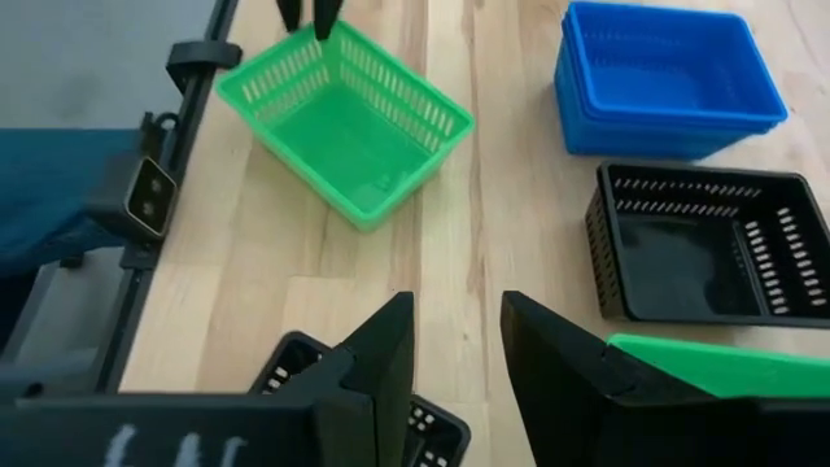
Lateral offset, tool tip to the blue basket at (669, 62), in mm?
Right: 227 mm.
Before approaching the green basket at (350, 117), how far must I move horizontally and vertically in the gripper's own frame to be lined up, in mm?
Left: 62 mm / up: 25 mm.
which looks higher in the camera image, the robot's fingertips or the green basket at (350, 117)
The green basket at (350, 117).
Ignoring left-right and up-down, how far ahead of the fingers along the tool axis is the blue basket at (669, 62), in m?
0.320 m.
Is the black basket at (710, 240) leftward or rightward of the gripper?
Right.
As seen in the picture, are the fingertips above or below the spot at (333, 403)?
Above.
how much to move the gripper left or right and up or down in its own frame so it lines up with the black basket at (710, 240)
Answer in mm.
Right: 224 mm / down: 63 mm.
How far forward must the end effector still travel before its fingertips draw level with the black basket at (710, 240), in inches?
8.3 in.
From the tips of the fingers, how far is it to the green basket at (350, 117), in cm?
27.7 cm.
